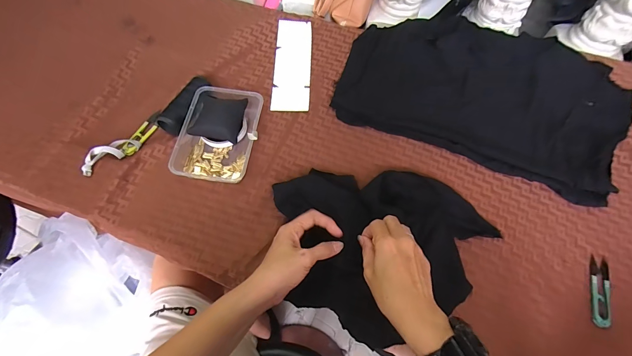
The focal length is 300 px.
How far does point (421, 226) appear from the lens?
456mm

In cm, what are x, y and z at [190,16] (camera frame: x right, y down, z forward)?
(-32.4, -41.8, 77.8)

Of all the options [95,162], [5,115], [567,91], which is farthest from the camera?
[5,115]

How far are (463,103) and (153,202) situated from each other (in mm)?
572

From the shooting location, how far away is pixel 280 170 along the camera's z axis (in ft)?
1.650

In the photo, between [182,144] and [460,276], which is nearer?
[460,276]

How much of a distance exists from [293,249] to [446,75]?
454 millimetres

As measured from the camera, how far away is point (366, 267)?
369 mm

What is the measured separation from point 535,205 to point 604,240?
0.108 metres

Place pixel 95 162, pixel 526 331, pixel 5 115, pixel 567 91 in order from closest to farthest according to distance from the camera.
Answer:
pixel 526 331, pixel 95 162, pixel 567 91, pixel 5 115

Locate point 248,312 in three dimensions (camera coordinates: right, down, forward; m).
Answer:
(-0.074, 0.148, 0.329)

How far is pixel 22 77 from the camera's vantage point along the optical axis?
2.593 feet

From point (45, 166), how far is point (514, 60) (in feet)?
2.760

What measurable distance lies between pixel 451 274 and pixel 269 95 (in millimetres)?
433

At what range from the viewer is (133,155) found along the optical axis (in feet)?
1.636

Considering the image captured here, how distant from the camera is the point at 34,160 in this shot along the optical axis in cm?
46.8

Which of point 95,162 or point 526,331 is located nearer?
point 526,331

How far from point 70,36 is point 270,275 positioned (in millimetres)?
965

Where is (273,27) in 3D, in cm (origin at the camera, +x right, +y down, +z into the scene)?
(-9.0, -32.0, 64.0)

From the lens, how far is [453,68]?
583 mm

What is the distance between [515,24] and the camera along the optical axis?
62.6cm

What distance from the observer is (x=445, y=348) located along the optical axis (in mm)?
280

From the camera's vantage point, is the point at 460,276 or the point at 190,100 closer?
the point at 460,276
